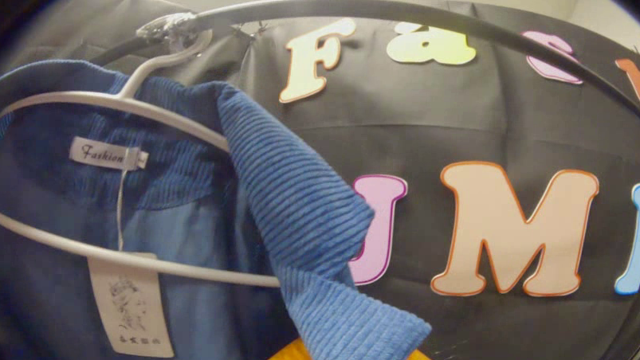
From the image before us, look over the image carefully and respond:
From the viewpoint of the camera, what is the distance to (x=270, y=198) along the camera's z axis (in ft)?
0.380

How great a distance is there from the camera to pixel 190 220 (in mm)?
141

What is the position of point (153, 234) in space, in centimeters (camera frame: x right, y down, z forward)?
(-10.3, 3.2, 12.6)

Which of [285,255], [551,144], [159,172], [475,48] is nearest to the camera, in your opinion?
[285,255]

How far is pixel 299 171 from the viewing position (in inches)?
4.70

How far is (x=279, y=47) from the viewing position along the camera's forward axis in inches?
34.70

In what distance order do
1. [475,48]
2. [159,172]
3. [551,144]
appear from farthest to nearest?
[475,48] > [551,144] > [159,172]

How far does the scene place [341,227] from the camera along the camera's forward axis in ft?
0.372

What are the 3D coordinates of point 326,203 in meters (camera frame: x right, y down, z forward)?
(0.003, 0.012, 0.117)

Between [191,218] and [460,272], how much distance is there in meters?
0.471

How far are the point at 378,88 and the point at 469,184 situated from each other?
35.9cm

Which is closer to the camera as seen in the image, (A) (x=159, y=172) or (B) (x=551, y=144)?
(A) (x=159, y=172)

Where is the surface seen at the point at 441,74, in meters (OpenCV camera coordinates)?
(0.288, -0.311, 0.527)

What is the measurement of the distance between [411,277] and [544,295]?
1.012ft

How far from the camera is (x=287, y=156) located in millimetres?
122

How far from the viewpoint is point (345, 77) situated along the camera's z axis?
2.173 ft

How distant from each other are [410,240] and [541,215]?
0.282 m

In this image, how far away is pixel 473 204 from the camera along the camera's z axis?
0.405 m

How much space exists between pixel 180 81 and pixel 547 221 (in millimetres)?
1109

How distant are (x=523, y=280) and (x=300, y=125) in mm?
694

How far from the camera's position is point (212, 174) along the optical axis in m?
0.154

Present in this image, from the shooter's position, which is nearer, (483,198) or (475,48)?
(483,198)

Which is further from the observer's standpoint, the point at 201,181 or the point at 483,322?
the point at 483,322
